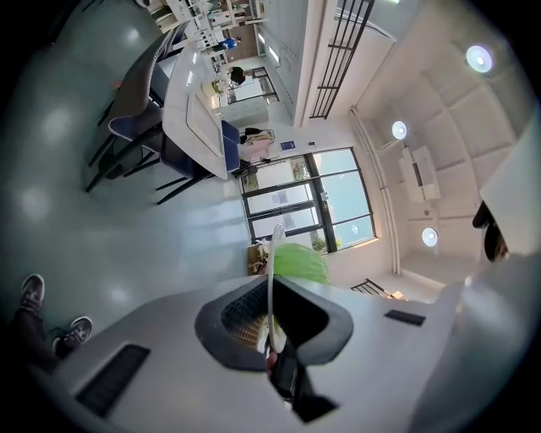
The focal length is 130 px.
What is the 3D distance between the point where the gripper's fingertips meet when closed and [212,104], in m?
1.293

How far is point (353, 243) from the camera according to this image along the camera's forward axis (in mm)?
4130

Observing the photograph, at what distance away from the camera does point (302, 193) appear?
4.149 meters

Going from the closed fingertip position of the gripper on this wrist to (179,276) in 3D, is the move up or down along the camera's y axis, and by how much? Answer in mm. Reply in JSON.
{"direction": "down", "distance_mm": 555}

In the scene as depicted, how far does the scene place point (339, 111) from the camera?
3.567 m

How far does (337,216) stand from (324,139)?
275.2cm

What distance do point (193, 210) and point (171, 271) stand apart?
867 millimetres

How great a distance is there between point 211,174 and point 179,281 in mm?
1062

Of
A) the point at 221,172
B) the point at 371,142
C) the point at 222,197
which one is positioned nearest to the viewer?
the point at 221,172

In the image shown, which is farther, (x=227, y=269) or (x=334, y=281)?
(x=334, y=281)

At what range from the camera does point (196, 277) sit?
1.313 meters

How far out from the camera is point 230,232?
8.833ft

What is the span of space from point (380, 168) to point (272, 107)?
4.332 m

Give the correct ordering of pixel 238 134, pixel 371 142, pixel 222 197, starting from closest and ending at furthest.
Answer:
pixel 238 134 < pixel 222 197 < pixel 371 142

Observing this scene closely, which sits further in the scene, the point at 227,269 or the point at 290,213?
the point at 290,213

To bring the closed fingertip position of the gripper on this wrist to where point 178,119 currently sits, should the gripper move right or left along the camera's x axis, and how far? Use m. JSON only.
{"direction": "left", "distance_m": 0.385}

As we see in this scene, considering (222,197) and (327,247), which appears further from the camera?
(327,247)

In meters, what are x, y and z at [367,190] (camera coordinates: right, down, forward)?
(3.652, -0.906, 4.062)

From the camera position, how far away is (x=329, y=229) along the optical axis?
4.109 m

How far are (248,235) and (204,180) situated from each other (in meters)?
2.353

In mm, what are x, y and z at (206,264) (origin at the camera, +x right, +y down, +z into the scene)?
(-852, 675, 1600)

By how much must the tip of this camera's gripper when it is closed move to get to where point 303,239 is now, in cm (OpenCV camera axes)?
(112.8, 77.2, 405.4)

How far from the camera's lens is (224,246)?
7.413 ft

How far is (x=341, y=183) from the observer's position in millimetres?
4090

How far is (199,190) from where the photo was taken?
1.799 meters

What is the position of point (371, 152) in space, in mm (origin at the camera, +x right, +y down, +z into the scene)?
(3493, -2130, 3445)

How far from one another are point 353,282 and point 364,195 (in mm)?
3164
